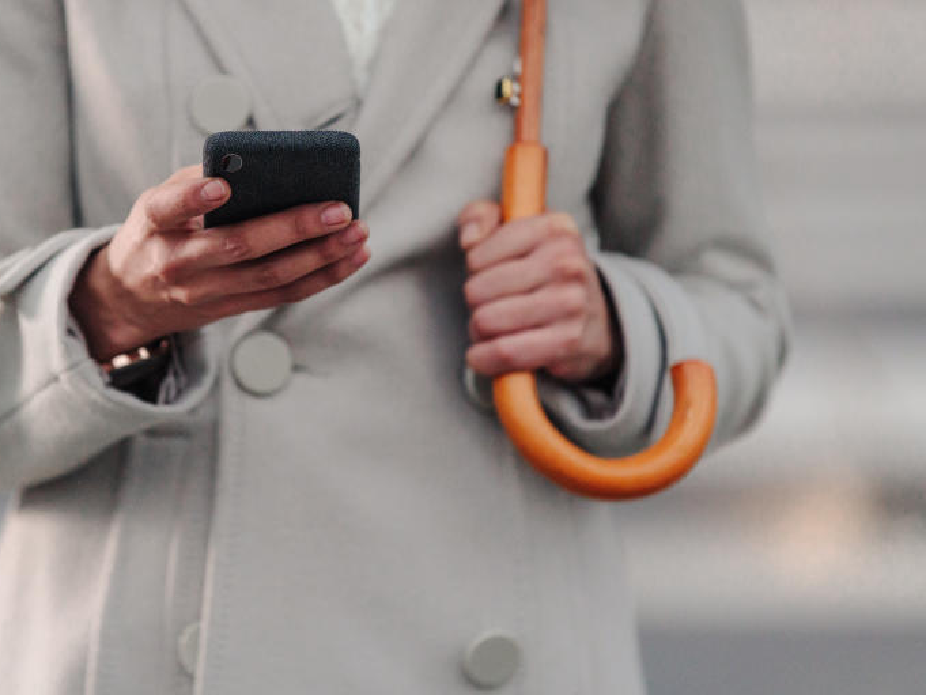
What's the minimum gripper opening that fits around the curved umbrella handle at pixel (551, 438), in centimeters? Answer in JSON.
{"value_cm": 11.0}

What is the Euclidean distance between the curved umbrella handle at pixel (551, 438) and the smartphone at pixel (280, 170), in centimeters? Answer in JSON.
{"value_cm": 27.4}

Which has the larger depth value, the smartphone or the curved umbrella handle at pixel (551, 438)? Answer in JSON.
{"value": "curved umbrella handle"}

